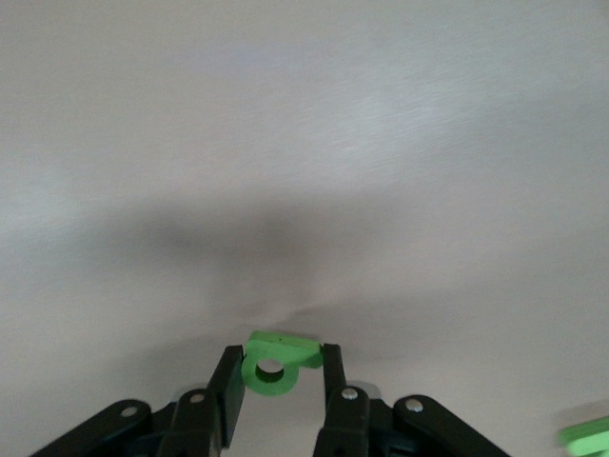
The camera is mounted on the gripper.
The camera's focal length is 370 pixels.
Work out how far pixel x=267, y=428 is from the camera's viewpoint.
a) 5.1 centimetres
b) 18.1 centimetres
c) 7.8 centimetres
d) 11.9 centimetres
b
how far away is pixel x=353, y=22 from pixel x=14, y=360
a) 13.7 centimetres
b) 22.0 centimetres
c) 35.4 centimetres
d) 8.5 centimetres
b
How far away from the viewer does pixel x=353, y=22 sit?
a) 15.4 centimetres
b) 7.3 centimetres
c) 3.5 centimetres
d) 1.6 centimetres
a
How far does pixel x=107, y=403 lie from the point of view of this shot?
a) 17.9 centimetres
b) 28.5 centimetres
a
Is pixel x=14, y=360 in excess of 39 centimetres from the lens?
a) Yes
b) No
b
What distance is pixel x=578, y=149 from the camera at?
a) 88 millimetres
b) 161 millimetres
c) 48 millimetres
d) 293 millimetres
b
